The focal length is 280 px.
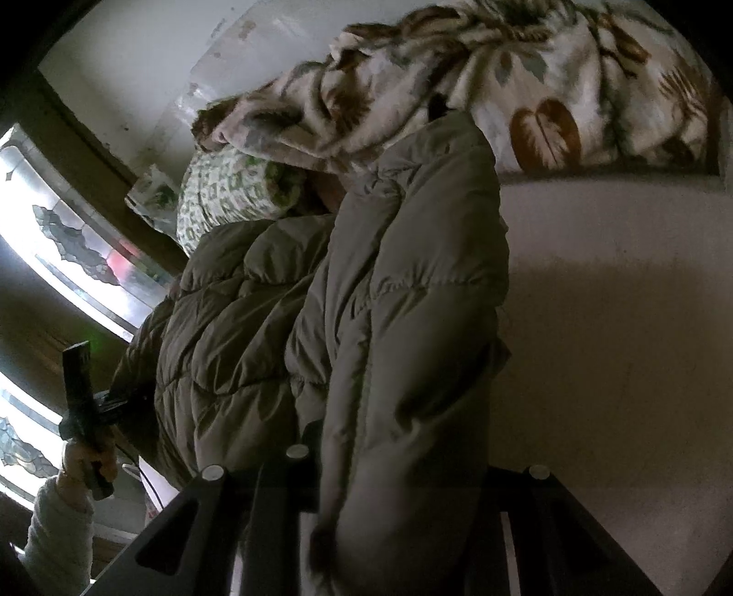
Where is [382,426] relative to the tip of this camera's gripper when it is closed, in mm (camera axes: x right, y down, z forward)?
(1, -11, -64)

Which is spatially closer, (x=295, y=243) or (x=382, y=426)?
(x=382, y=426)

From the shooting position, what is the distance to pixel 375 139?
384 mm

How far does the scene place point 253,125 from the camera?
0.398 meters

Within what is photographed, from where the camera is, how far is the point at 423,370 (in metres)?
0.067

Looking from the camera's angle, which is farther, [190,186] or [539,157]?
[190,186]

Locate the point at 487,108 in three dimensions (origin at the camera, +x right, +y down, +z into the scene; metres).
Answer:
(0.168, -0.309, 0.298)

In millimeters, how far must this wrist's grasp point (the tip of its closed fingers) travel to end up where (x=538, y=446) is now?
167

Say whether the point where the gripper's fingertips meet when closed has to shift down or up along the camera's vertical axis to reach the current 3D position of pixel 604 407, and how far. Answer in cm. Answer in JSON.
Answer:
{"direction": "down", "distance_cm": 3.8}

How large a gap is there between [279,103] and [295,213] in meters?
0.260

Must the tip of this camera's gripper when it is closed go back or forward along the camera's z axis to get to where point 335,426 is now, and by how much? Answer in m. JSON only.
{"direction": "back", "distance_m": 0.057}

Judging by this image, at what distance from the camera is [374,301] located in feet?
0.296

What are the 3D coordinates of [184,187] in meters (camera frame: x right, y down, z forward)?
(-0.548, -0.390, 0.622)

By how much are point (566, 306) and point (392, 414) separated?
0.859 ft

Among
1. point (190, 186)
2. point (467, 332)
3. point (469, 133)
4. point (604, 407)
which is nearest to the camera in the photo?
point (467, 332)

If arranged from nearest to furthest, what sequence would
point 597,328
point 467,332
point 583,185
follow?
1. point 467,332
2. point 597,328
3. point 583,185

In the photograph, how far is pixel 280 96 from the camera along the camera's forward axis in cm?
43.5

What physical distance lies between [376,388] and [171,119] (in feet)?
3.874

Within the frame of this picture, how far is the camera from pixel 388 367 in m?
0.072

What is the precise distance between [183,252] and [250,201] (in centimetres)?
77.8

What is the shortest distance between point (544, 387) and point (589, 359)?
5.3cm

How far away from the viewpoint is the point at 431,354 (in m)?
0.068

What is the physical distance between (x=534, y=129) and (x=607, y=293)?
0.249 metres

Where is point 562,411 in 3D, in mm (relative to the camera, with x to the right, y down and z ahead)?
(164, 78, 193)

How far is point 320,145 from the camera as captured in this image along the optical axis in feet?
1.329

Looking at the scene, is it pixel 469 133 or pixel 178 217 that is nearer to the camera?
pixel 469 133

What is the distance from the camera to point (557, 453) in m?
0.177
